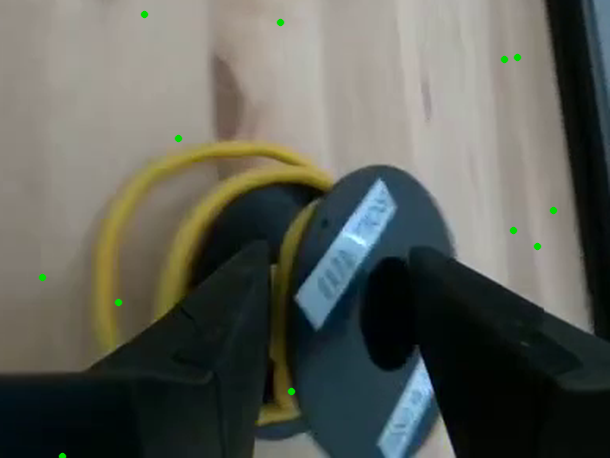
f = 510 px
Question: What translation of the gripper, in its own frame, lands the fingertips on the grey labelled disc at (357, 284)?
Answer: right: 0.3 cm / down: 0.2 cm / back: 0.4 cm

